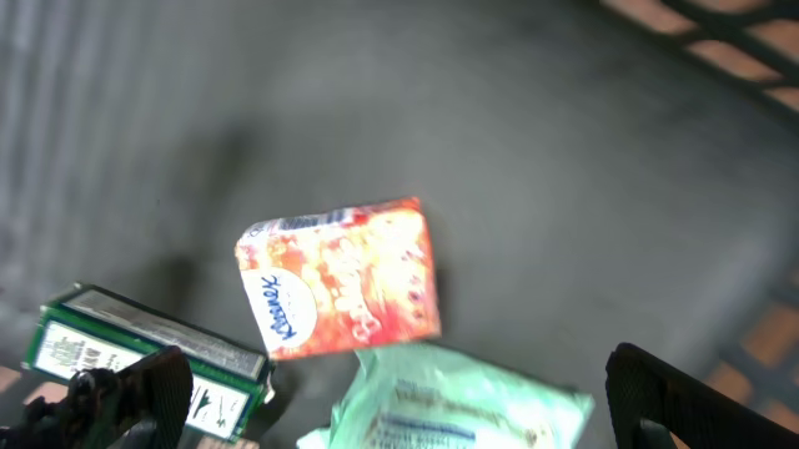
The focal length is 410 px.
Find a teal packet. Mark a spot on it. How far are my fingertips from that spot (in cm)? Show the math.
Where the fingertips would meet: at (396, 368), depth ~ 9.5 cm
Teal packet: at (431, 399), depth ~ 18.2 cm
Forward = object depth - fingertip depth = 18.2 - 9.5 = 8.7 cm
Right of the fingertips ~ 1.5 cm
Down from the fingertips ~ 4.5 cm
Straight-line distance = sqrt(forward**2 + right**2 + down**2) = sqrt(8.7**2 + 1.5**2 + 4.5**2) = 9.9 cm
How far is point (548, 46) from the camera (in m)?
0.155
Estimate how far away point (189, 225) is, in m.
0.174
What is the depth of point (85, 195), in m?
0.169
